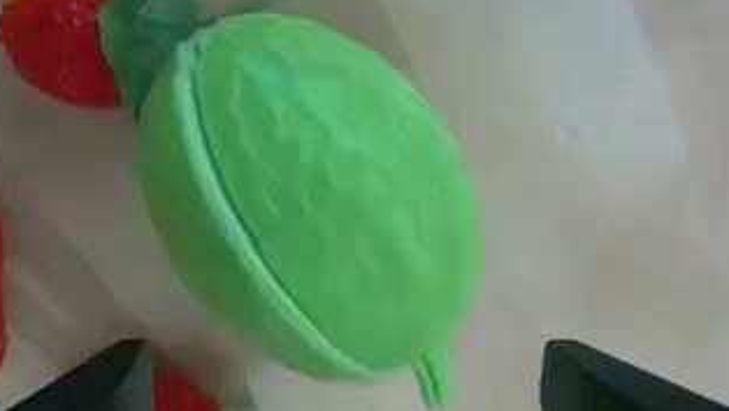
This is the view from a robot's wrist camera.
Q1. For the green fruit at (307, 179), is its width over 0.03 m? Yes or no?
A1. Yes

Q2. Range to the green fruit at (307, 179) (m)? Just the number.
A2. 0.110

